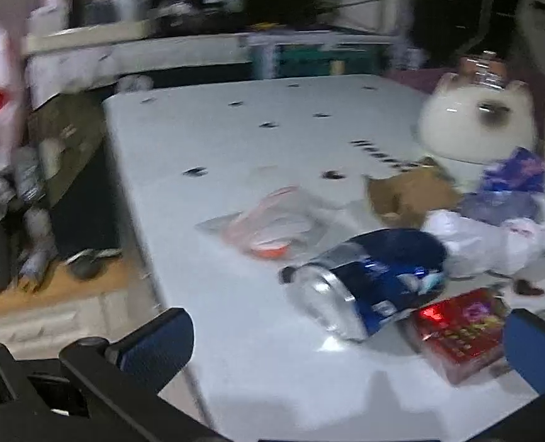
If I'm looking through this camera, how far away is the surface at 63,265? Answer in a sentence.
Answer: The surface at 63,265 has a depth from the camera of 124.3cm.
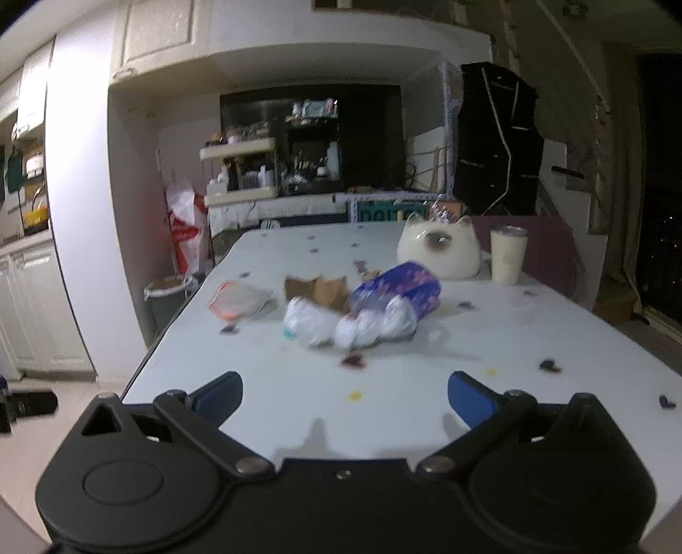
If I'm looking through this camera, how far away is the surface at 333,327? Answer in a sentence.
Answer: The surface at 333,327 has a depth from the camera of 36.0cm.
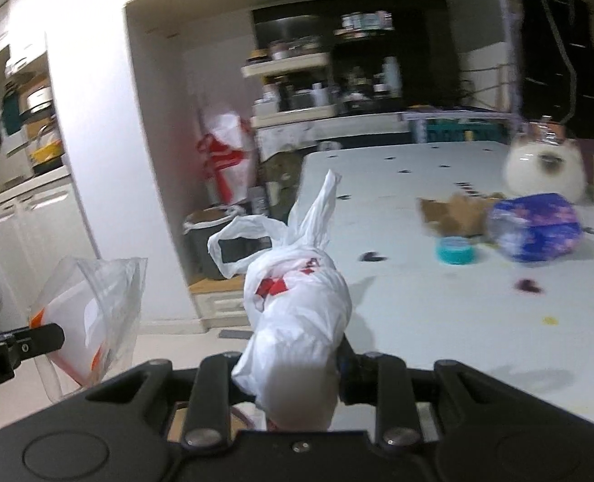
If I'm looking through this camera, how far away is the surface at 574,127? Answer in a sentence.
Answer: The surface at 574,127 has a depth from the camera of 93.8cm.
